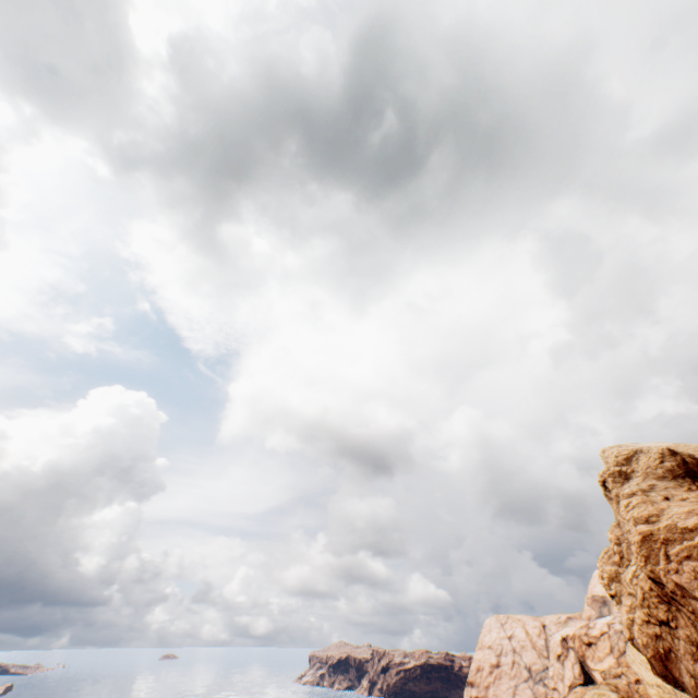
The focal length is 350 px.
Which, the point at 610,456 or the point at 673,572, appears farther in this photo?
the point at 610,456

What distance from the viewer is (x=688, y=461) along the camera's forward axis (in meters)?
35.2

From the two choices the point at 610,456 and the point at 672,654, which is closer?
the point at 672,654

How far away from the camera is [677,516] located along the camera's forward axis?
88.2ft

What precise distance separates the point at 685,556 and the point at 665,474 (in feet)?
44.1

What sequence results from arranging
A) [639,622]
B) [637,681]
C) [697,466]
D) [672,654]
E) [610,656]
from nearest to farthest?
[672,654] → [639,622] → [697,466] → [637,681] → [610,656]

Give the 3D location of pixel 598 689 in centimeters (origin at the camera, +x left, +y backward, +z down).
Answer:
(-5016, -7025, 6860)

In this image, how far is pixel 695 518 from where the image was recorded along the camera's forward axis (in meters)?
26.0

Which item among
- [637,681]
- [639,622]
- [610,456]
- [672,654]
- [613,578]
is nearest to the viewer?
[672,654]

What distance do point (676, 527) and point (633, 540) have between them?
3200 millimetres

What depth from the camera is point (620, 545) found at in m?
32.4

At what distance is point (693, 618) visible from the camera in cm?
2422

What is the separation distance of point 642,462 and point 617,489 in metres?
3.88

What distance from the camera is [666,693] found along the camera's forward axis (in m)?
60.1

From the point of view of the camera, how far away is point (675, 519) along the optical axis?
26797 mm

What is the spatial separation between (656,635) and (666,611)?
7.35 ft

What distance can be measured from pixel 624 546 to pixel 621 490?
27.0 ft

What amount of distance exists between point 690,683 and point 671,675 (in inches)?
55.9

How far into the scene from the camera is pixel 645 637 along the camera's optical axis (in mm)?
26812

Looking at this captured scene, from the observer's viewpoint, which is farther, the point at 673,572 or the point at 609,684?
the point at 609,684

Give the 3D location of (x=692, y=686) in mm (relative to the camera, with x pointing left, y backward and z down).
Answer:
(-23756, -24172, 23379)

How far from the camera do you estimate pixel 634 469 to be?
38.4m

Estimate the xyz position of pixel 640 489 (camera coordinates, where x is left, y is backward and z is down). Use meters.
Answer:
(-30.25, -36.19, 14.53)
